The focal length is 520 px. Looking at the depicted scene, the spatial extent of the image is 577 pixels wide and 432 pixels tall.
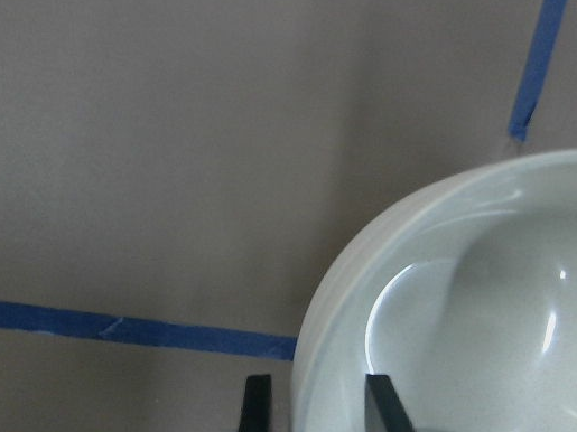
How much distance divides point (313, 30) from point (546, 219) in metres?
0.108

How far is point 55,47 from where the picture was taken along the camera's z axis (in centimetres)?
16.9

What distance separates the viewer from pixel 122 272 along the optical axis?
18.6cm

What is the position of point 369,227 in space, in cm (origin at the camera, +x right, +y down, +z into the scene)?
(2.9, 0.4, 18.6)

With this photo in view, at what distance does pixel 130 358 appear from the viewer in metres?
0.192

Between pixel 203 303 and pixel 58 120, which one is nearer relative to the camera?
pixel 58 120

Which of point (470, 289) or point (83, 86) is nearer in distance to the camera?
point (83, 86)

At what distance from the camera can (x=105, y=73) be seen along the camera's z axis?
173mm

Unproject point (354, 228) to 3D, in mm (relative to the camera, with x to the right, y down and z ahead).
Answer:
(25, 5, 201)

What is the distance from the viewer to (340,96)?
19.1 cm

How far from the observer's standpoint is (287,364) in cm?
20.5

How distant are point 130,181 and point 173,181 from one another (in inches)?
0.57

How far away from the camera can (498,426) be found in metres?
0.216

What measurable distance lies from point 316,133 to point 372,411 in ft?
0.322

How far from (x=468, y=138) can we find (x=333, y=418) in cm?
11.6

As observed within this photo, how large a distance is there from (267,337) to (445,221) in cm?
8.0

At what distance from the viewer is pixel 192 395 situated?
0.199 meters

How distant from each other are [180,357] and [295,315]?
4.6 centimetres

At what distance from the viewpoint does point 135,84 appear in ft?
0.577

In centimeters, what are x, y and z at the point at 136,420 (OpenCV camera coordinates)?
(-5.8, 7.8, 19.6)
